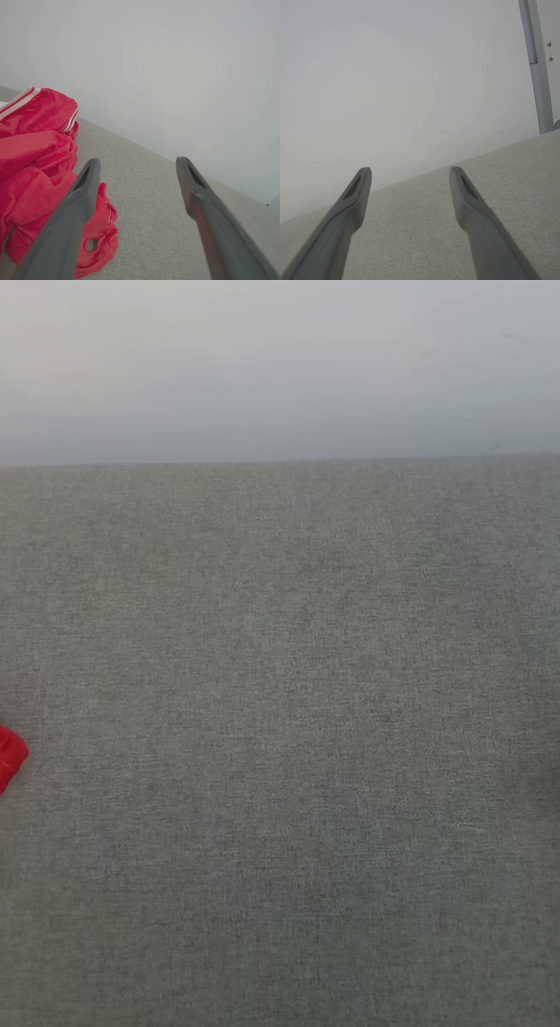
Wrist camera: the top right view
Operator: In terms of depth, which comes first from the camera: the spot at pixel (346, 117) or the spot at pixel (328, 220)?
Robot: the spot at pixel (328, 220)
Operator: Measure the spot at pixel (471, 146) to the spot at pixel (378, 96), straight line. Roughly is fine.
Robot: 28 cm
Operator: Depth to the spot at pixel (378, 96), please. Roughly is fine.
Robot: 48 cm
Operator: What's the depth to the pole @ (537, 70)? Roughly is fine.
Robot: 51 cm
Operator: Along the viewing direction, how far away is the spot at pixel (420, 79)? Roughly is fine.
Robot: 47 cm
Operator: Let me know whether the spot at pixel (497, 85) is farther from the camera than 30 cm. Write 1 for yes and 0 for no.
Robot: 1
